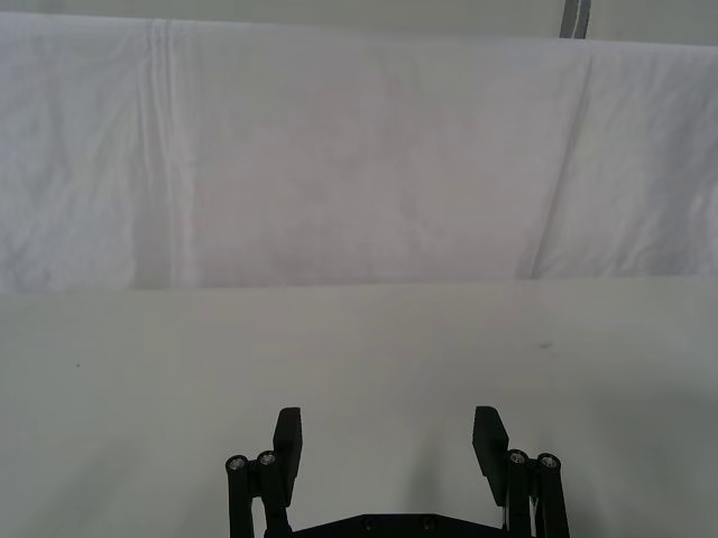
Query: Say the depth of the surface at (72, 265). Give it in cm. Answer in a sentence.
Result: The estimated depth of the surface at (72, 265) from the camera is 57.2 cm.
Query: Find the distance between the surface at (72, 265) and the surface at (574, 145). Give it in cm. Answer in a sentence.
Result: The surface at (72, 265) and the surface at (574, 145) are 66.9 cm apart.
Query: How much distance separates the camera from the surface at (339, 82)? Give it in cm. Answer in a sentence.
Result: The estimated depth of the surface at (339, 82) from the camera is 50.4 cm.
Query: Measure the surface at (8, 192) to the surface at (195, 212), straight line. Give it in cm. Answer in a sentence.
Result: A string stretched from the surface at (8, 192) to the surface at (195, 212) would measure 21.4 cm.
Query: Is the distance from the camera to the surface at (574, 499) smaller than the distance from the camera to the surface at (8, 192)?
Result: yes
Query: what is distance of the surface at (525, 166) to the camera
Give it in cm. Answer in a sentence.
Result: Along the camera's viewing axis, the surface at (525, 166) is 57.7 cm out.
